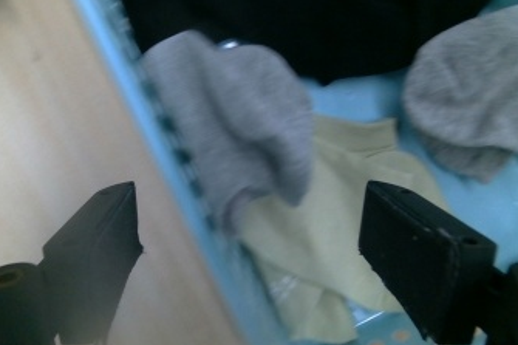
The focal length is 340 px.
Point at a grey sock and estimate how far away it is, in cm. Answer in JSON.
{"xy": [475, 87], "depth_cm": 16.6}
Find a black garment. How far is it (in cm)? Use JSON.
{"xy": [340, 37], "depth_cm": 17.8}
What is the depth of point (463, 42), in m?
0.165
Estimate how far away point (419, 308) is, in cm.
7.5
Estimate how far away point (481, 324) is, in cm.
6.7
